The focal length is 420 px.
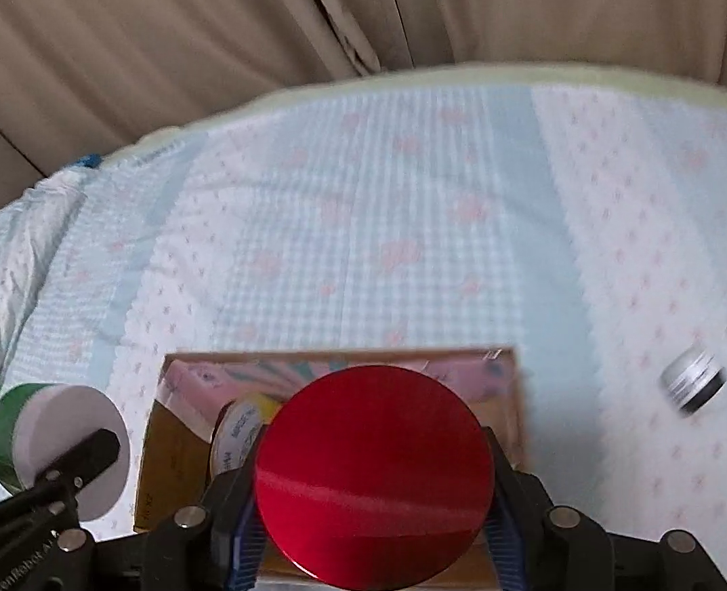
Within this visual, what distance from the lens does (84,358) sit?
486 mm

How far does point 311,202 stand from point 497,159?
23.0 centimetres

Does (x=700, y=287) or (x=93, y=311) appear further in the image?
(x=93, y=311)

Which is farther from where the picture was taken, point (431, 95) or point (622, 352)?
point (431, 95)

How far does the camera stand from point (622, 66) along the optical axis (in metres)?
0.521

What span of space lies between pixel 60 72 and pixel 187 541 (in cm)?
102.1

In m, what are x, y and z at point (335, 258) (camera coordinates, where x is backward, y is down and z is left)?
(-0.446, -0.040, 0.030)

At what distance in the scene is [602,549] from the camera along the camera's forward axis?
59 mm

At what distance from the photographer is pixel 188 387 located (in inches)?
13.96

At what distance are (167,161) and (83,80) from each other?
34.5 cm

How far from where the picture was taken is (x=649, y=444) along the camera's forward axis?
264 millimetres

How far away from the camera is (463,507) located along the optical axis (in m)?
0.079

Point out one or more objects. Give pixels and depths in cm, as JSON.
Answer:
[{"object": "glossy red round tin", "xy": [373, 482], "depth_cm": 8.3}, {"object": "small silver-capped jar", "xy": [693, 387], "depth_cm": 24.9}]

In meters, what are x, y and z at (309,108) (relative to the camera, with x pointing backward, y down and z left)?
(-0.613, -0.299, 0.086)

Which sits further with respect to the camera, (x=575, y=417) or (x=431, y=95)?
(x=431, y=95)

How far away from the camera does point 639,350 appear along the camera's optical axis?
30.5 cm

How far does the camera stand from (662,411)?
27.3 cm

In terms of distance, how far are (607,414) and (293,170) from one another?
0.472 meters
